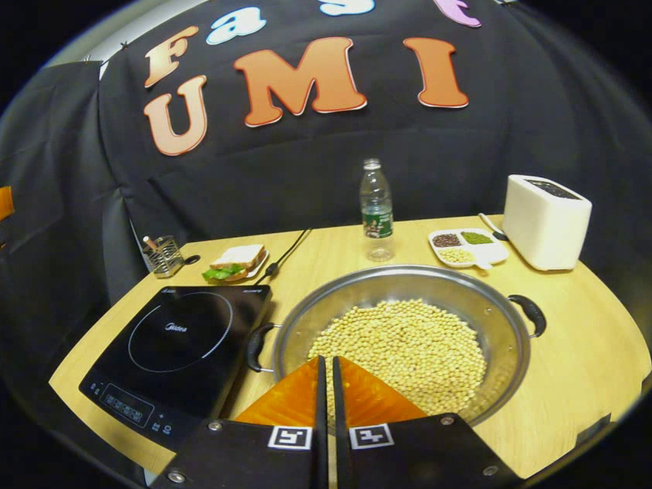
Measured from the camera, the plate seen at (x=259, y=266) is 52.8 centimetres away.
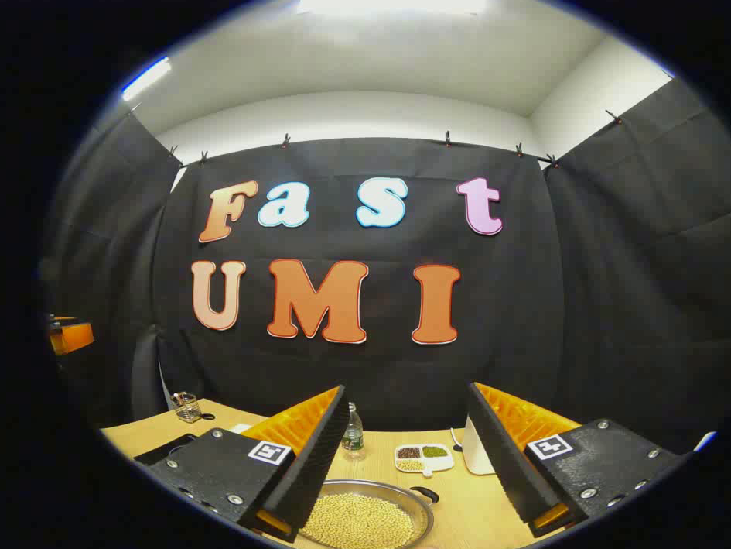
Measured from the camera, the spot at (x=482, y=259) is 82.0 centimetres away.
